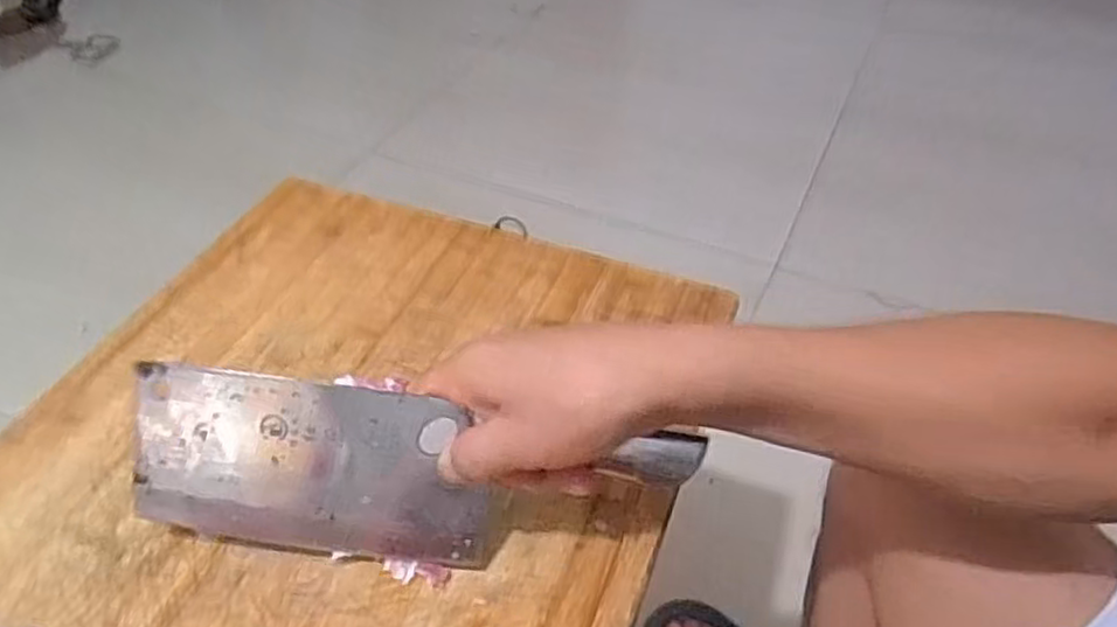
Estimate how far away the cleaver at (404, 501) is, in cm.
41.7
